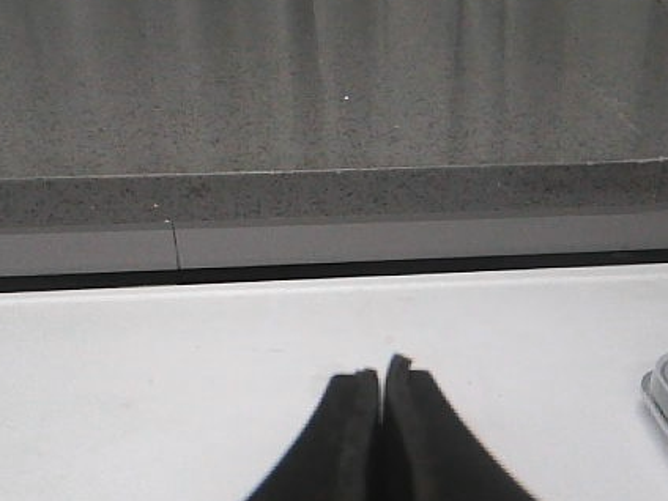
Need depth of the spot at (232, 237) from the camera. Answer in m. -> That's 0.598 m.
camera to the spot at (322, 374) distance pls
Answer in m. -> The spot at (322, 374) sits about 0.516 m away.
Which is closer to the camera if you compare the spot at (46, 415) and the spot at (653, 287)? -> The closer one is the spot at (46, 415).
